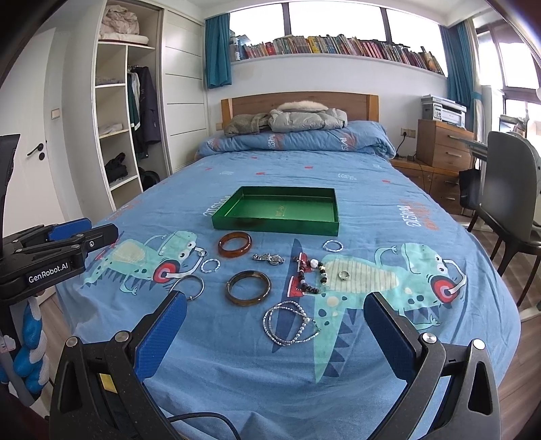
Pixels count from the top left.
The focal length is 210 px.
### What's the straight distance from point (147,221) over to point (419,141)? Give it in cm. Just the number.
228.7

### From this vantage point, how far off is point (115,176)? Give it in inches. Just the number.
45.9

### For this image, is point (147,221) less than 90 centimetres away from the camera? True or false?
True.

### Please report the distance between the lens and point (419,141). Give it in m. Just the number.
1.590

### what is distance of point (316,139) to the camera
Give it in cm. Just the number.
142.4

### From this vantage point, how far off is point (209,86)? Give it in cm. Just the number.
172.3

